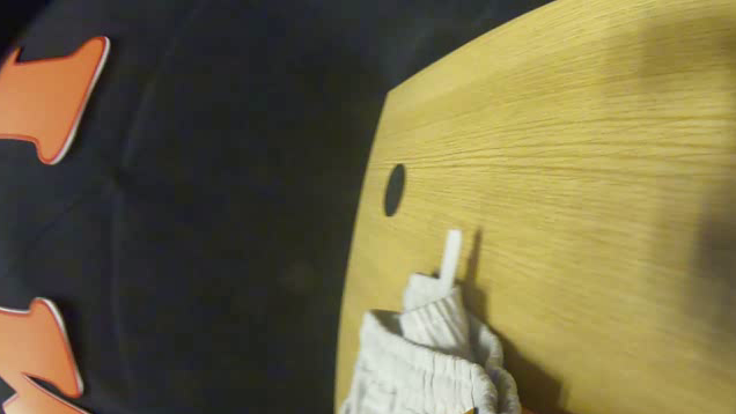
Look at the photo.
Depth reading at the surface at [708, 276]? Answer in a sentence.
Seen from the camera, the surface at [708, 276] lies at a depth of 0.073m.
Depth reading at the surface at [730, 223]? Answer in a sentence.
Seen from the camera, the surface at [730, 223] lies at a depth of 0.070m.
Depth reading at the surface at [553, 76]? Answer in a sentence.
Seen from the camera, the surface at [553, 76] lies at a depth of 0.174m.
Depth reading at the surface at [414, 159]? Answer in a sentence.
Seen from the camera, the surface at [414, 159] lies at a depth of 0.327m.
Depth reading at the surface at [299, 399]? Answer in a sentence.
Seen from the camera, the surface at [299, 399] lies at a depth of 0.442m.
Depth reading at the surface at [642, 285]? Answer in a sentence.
Seen from the camera, the surface at [642, 285] lies at a depth of 0.096m.
